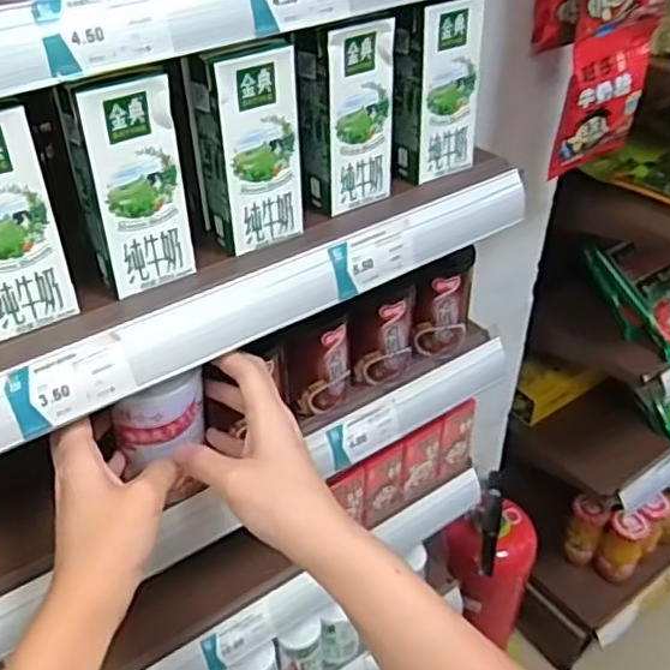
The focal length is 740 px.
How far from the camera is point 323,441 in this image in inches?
23.95

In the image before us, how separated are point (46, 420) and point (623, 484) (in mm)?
902

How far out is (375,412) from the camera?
630 mm

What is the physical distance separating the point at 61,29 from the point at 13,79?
1.42 inches

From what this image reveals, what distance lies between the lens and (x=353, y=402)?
632 mm

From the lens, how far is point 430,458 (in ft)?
2.47

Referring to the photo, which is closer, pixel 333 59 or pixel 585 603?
pixel 333 59

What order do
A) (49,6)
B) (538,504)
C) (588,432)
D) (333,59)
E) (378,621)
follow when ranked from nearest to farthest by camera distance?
(49,6), (378,621), (333,59), (588,432), (538,504)

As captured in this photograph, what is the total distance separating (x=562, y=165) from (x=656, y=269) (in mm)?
337

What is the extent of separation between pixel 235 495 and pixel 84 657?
0.384 ft

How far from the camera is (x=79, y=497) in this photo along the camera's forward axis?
41.1 centimetres

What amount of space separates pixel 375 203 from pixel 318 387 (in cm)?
15.4

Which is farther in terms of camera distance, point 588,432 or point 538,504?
point 538,504

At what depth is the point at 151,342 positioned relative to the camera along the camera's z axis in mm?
441

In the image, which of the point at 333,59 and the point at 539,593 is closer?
the point at 333,59

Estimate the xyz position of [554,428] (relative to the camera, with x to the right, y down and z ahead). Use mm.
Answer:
(329, 139, 1156)

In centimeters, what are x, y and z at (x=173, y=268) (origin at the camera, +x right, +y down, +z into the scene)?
(-10.4, -4.3, 46.4)

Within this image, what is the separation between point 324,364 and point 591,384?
70.3cm

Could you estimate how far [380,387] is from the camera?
0.65 meters

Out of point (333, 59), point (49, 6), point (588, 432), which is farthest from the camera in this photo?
point (588, 432)

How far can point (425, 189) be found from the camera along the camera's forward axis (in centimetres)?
56.1

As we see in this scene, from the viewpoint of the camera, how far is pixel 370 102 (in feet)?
1.65

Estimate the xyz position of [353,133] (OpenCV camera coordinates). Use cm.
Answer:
(1.3, -14.0, 50.6)
